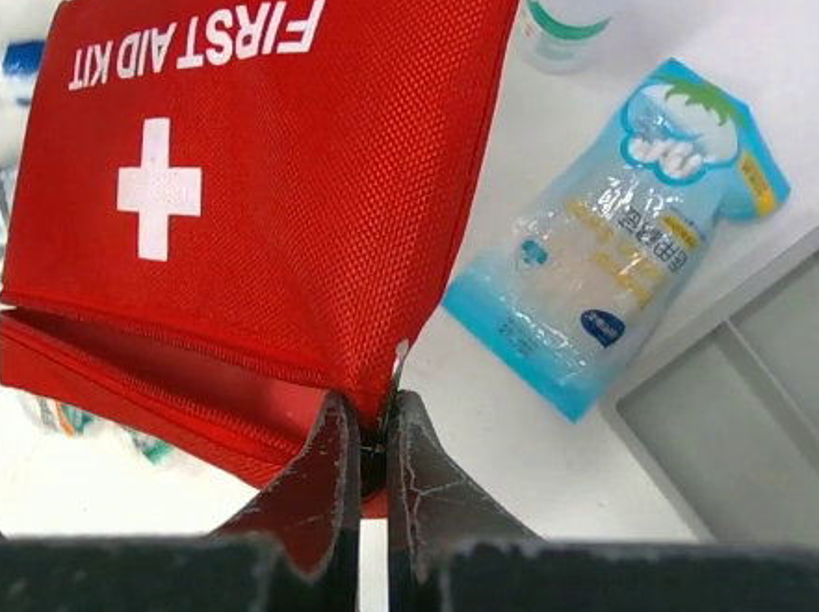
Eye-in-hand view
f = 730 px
Input: In the camera image, is it false that the red first-aid pouch at (262, 115) isn't on the printed plastic packet at (571, 292)'s right?
Output: no
Input: Would a gripper moving from the printed plastic packet at (571, 292) to the red first-aid pouch at (262, 115) need to go leftward in the frame?
Output: yes
Input: Rotate this image 180 degrees: would the printed plastic packet at (571, 292) then appear lower than the red first-aid pouch at (262, 115)?
Output: no
